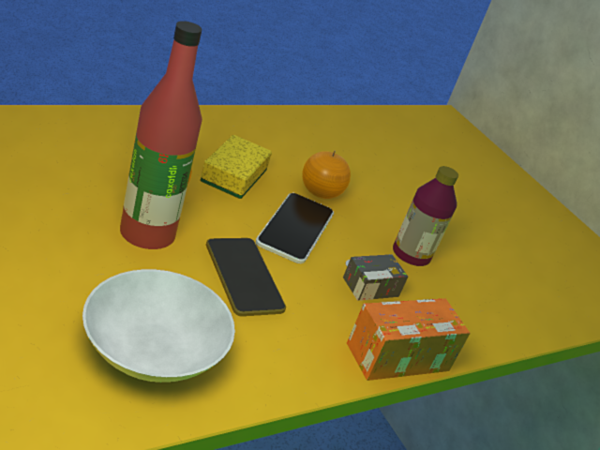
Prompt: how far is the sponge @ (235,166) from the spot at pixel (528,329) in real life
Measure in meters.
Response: ~0.494 m

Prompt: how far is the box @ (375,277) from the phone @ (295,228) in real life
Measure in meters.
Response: ~0.159 m

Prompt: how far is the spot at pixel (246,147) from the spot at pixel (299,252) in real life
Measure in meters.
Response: ~0.228 m

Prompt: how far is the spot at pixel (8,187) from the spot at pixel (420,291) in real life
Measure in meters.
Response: ~0.592 m

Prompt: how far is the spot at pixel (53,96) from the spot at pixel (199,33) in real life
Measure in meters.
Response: ~2.104 m

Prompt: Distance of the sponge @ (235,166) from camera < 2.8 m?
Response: Yep

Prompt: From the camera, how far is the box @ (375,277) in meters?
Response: ~1.043 m

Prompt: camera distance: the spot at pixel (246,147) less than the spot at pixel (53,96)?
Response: Yep

